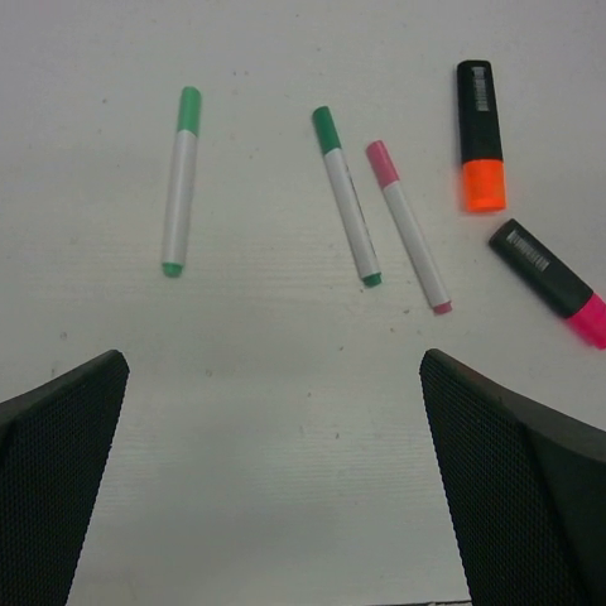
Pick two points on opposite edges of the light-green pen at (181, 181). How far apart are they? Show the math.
Actual size ≈ 12.5 cm
Edges: (171, 277), (191, 87)
Apparent size = √((191 - 171)² + (277 - 87)²) = 191 px
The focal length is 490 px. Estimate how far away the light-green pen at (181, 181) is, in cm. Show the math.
Distance from the camera = focal length × actual size / apparent size = 490 × 12.5 / 191 = 32.1 cm
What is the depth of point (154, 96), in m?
0.32
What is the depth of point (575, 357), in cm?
33.4
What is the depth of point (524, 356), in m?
0.33
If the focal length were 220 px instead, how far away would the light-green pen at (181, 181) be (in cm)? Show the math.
Distance from the camera = focal length × actual size / apparent size = 220 × 12.5 / 191 = 14.4 cm
